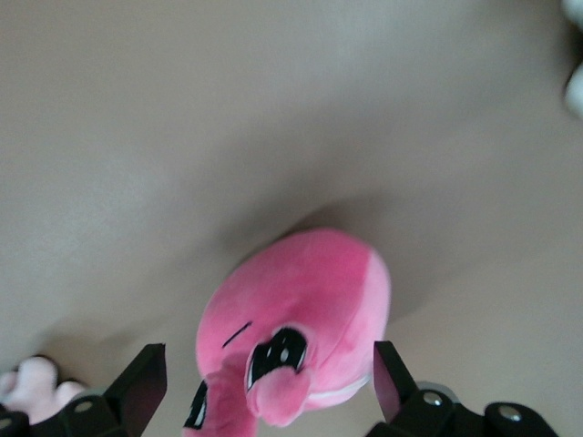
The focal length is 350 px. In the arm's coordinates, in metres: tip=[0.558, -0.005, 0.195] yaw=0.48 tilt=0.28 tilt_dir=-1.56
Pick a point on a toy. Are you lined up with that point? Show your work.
Toy: at (306, 310)
Going straight down, the gripper lands at: (306, 206)
Error right in the picture ≈ 0.012 m
Error up in the picture ≈ -0.027 m
Picture right, in the arm's axes = (cos(yaw), sin(yaw)) = (cos(0.48), sin(0.48)) = (0.887, 0.462)
Picture up, in the arm's axes = (-sin(yaw), cos(yaw)) = (-0.462, 0.887)
Move = error right × picture right + error up × picture up = 0.012 × (0.887, 0.462) + (-0.027) × (-0.462, 0.887) = (0.023, -0.018) m
Target = tip + move = (0.558, -0.005) + (0.023, -0.018) = (0.581, -0.023) m
Length of the move = √(0.023² + (-0.018)²) = 0.029 m
Lined up (within 0.02 m)? 0.029 ≥ 0.02, so no
